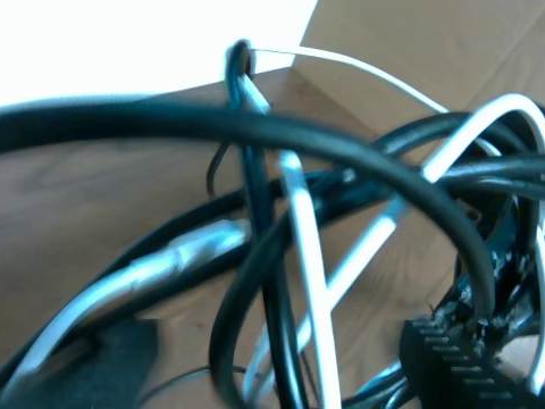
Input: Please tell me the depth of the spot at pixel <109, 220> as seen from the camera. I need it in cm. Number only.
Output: 45.5
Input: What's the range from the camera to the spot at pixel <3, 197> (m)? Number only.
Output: 0.425
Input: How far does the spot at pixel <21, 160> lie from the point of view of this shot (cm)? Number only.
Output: 46.6
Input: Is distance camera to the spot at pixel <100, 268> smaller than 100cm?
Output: Yes.
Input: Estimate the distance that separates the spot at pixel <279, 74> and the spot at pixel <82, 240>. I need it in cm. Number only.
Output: 63.9
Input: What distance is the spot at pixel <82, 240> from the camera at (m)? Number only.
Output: 0.425
